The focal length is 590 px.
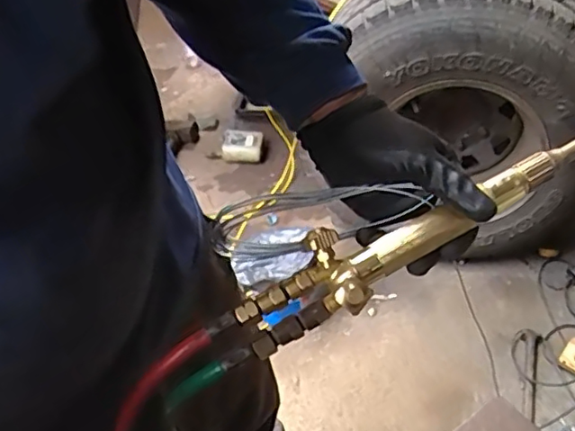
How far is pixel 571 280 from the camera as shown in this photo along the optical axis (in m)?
1.482

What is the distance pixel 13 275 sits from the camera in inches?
11.37

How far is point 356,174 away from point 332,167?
0.087 ft

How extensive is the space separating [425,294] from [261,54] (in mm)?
1197

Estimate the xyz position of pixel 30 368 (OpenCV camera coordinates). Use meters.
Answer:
(-0.136, 0.084, 0.336)

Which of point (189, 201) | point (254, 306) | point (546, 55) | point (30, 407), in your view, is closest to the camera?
point (30, 407)

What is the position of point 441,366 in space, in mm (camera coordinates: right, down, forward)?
(378, 371, 1384)

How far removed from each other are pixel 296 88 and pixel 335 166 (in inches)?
2.63

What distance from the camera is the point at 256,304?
41.8 centimetres

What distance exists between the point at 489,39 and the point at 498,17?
4.3cm

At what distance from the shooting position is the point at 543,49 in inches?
44.57

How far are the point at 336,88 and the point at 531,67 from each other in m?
0.825

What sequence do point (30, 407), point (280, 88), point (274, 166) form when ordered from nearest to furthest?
point (30, 407)
point (280, 88)
point (274, 166)

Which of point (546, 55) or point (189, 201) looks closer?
point (189, 201)

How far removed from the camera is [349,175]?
18.43 inches

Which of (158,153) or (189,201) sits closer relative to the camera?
(158,153)

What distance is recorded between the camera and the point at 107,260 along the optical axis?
1.122 feet

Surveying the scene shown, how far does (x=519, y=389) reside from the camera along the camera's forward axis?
1.301 meters

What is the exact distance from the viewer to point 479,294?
1.487 m

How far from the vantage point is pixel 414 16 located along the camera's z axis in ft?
3.752

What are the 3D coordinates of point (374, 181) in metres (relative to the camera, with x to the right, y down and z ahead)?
(0.068, -0.025, 0.449)

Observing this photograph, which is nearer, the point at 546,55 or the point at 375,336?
the point at 546,55

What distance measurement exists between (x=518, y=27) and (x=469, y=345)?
2.468ft
